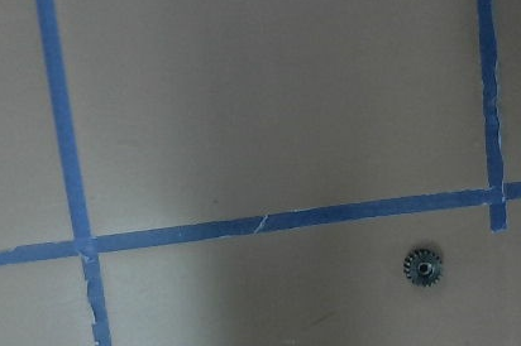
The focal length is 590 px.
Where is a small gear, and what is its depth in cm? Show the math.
Location: (424, 264)
Edges: (404, 267), (441, 267)
Size in pixels = 441 - 404 = 37 px
Real size: about 2.2 cm
Distance from the camera = focal length * real size / size in pixels = 590 * 2.2 / 37 = 35.1 cm
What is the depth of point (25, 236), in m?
0.343
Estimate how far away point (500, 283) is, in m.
0.353
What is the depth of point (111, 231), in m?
0.344
